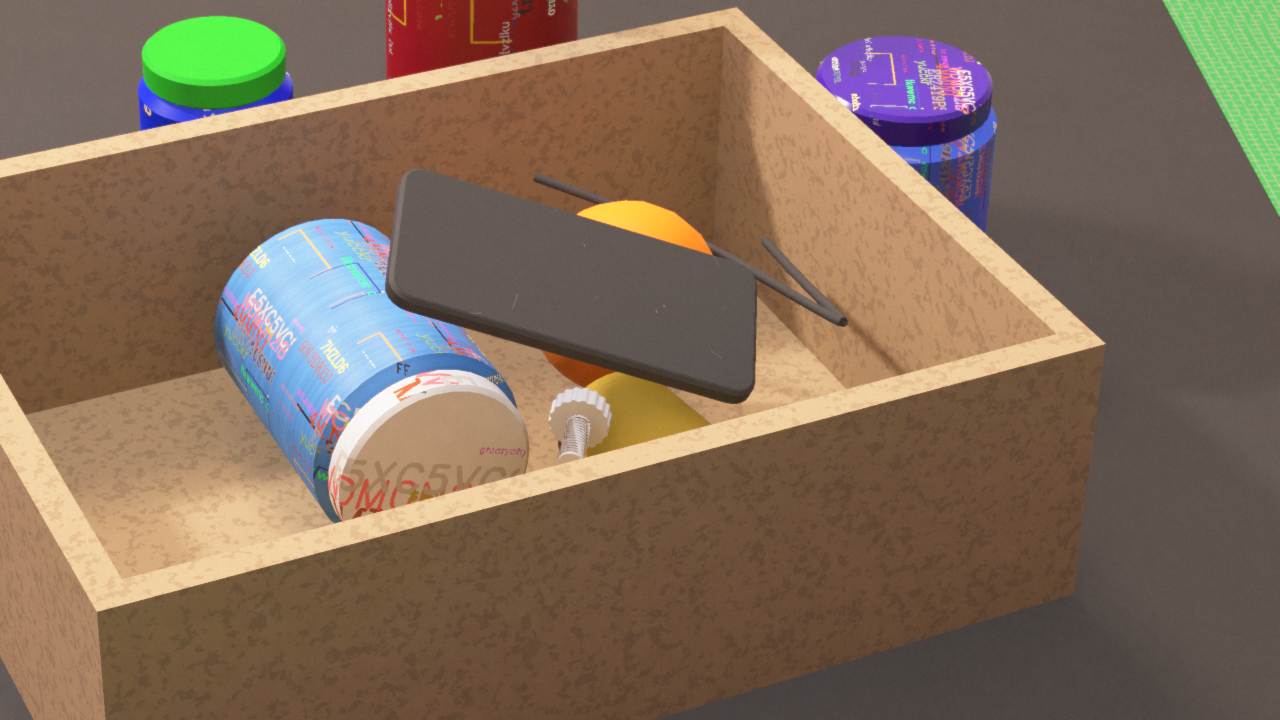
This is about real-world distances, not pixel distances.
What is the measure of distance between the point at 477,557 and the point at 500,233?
0.580 feet

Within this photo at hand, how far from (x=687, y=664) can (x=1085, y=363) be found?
0.190m

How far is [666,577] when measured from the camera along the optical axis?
1202 mm

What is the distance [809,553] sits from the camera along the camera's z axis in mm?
1230

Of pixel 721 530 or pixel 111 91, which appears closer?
pixel 721 530

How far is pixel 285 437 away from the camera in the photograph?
1.304m

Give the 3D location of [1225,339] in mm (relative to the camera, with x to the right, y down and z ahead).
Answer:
(263, -9, 1471)

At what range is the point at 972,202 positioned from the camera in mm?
1430

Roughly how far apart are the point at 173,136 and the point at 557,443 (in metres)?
0.205

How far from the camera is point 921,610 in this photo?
1.275 metres

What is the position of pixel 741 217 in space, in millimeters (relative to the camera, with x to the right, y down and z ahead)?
(46, -64, 1480)

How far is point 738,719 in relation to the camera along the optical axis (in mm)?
1240

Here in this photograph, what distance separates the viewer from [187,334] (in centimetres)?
140.5

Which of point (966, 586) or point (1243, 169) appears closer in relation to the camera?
point (966, 586)

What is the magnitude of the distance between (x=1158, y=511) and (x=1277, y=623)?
83 millimetres

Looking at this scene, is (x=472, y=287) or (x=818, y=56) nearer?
(x=472, y=287)

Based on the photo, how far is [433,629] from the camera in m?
1.163
